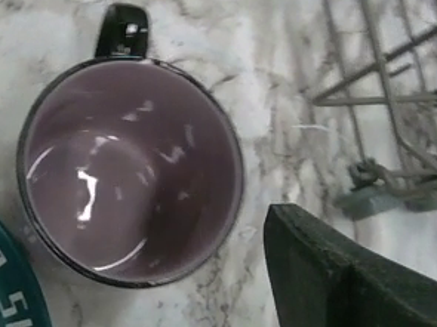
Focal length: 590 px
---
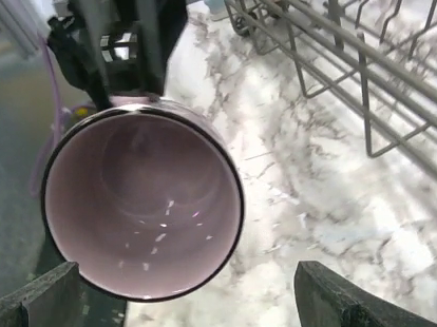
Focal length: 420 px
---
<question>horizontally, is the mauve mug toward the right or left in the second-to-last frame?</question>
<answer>left</answer>
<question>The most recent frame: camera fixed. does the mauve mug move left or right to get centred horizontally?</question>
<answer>right</answer>
